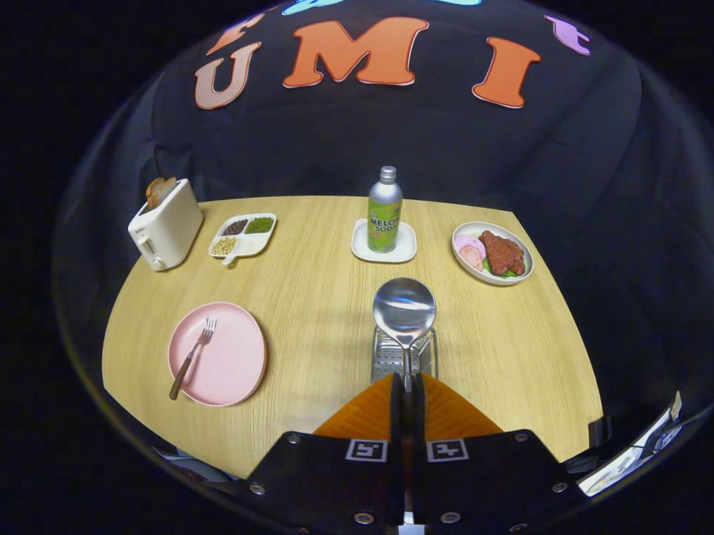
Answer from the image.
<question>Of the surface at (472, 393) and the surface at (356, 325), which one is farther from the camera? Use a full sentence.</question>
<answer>Of the surface at (356, 325) and the surface at (472, 393), the more remote from the camera is the surface at (356, 325).</answer>
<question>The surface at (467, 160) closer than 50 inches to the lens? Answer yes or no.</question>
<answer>Yes</answer>
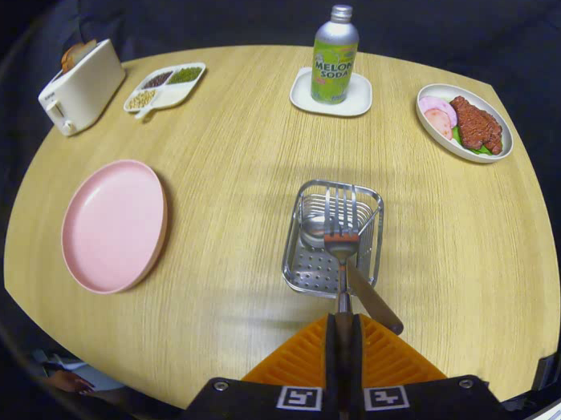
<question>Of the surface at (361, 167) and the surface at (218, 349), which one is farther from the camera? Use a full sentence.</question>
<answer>Of the surface at (218, 349) and the surface at (361, 167), the more remote from the camera is the surface at (361, 167).</answer>
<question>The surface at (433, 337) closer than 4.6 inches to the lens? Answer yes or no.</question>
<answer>No</answer>
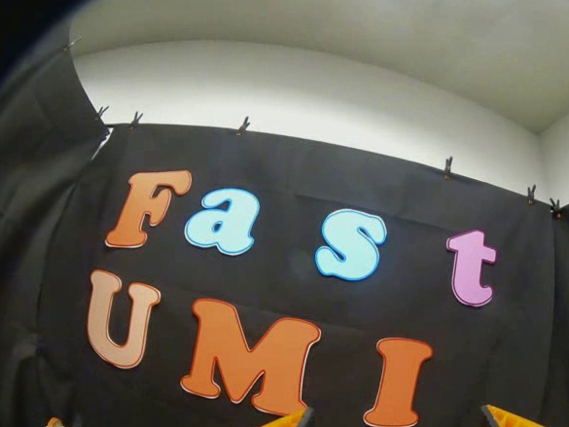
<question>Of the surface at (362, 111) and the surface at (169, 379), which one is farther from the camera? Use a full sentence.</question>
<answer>Of the surface at (169, 379) and the surface at (362, 111), the more remote from the camera is the surface at (362, 111).</answer>
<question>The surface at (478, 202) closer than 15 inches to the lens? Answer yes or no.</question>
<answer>No</answer>
